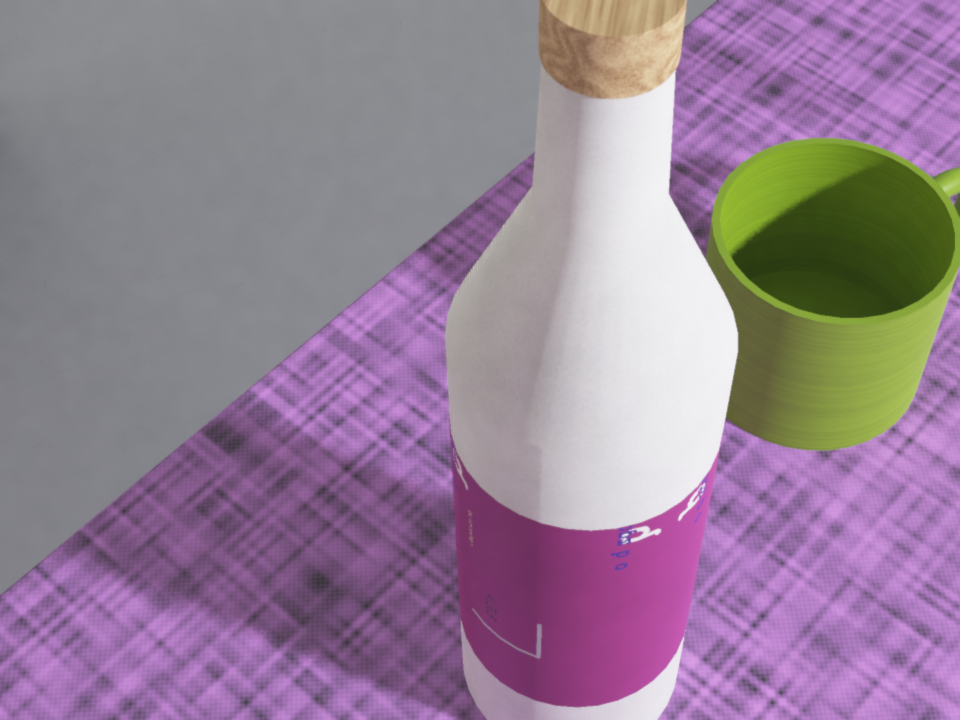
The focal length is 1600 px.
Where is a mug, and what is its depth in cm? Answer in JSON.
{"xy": [832, 262], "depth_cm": 65.7}
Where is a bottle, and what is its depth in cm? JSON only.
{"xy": [587, 391], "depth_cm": 38.6}
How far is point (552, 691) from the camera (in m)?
0.504
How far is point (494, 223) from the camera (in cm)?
68.8
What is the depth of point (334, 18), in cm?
204.7
